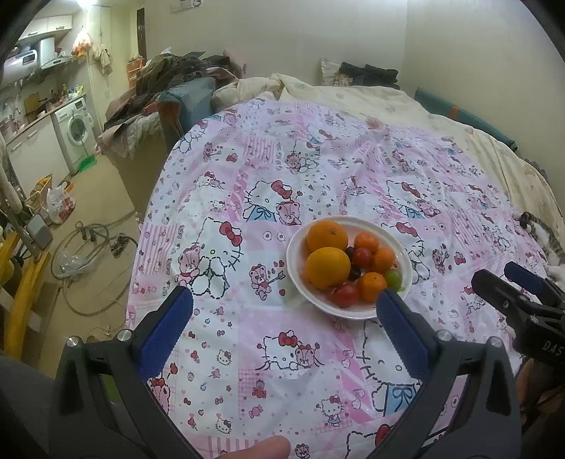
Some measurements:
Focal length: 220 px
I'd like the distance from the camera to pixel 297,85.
~88.3 cm
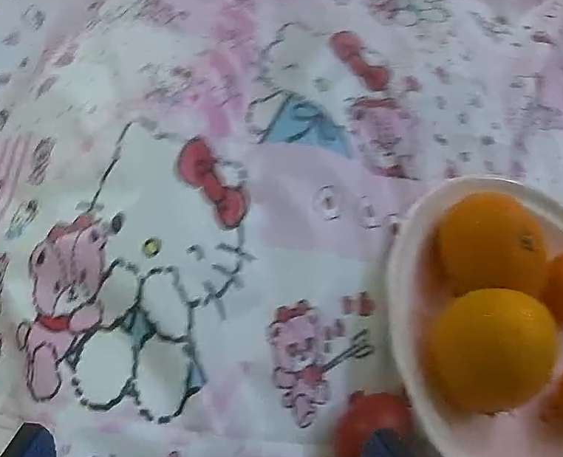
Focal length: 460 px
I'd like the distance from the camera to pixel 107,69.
~23.8 cm
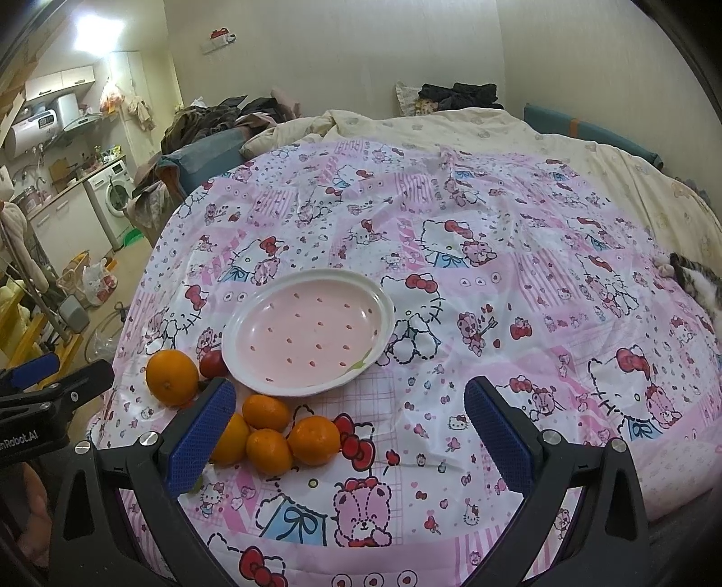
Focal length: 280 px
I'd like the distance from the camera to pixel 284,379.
~27.3 cm
